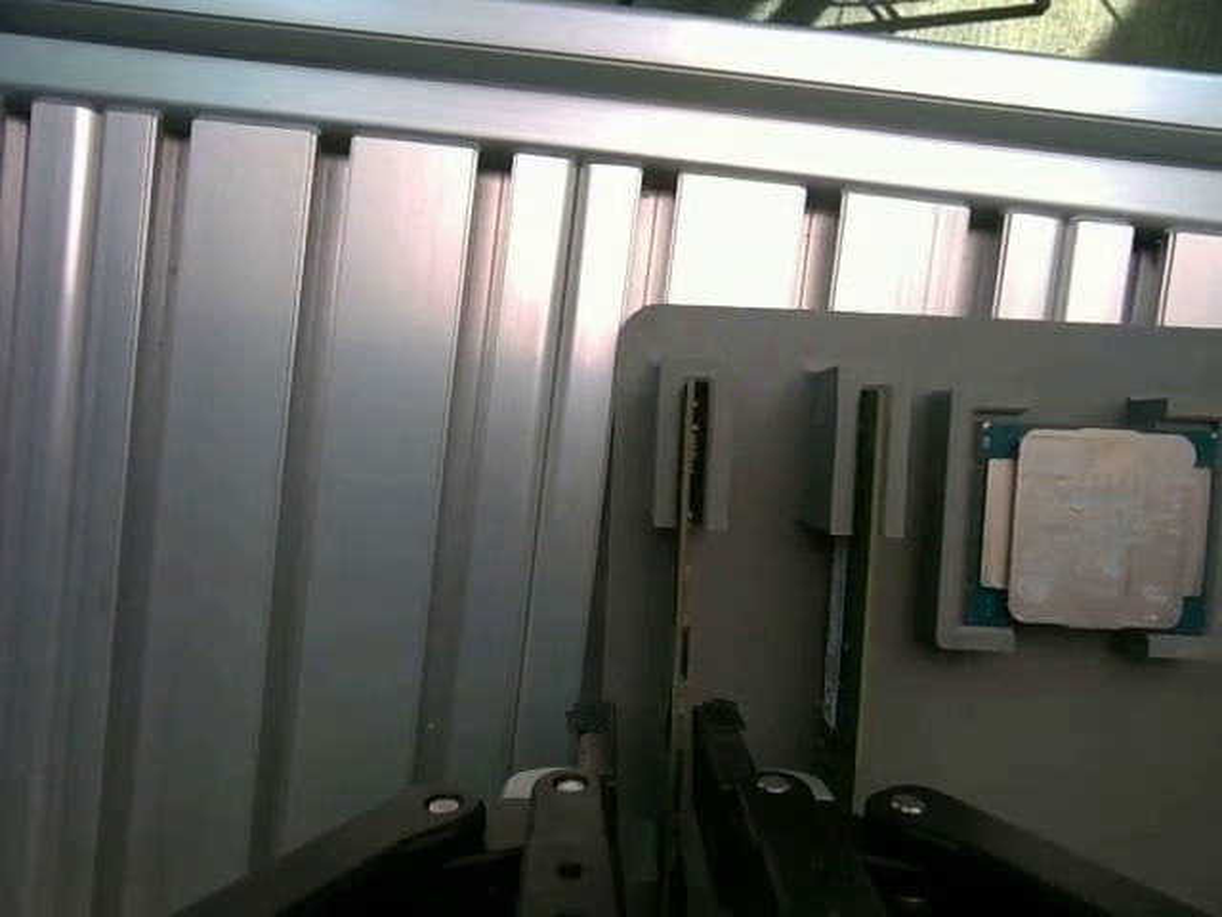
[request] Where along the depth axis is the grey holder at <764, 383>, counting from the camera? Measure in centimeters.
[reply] ~17.5 centimeters
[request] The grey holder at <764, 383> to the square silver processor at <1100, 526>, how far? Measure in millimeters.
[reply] ~79 millimeters
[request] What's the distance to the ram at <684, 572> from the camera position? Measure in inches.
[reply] ~6.3 inches
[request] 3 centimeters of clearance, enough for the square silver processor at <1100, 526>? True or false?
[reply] false
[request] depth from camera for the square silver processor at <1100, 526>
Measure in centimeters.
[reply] ~16.2 centimeters
